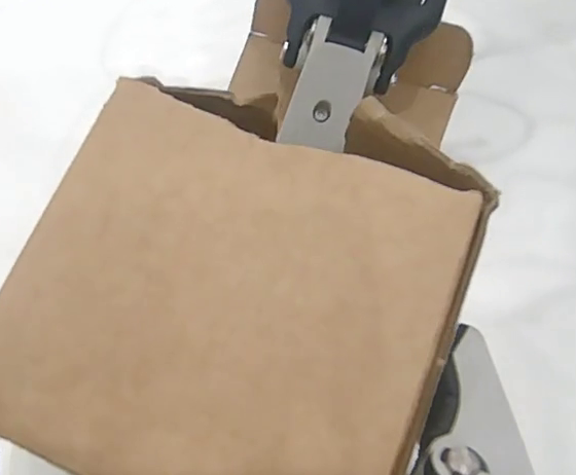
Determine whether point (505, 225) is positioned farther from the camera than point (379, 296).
yep
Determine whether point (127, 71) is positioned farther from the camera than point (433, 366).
yep
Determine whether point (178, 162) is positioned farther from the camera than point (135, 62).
nope
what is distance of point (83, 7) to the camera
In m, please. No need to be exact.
0.34 m
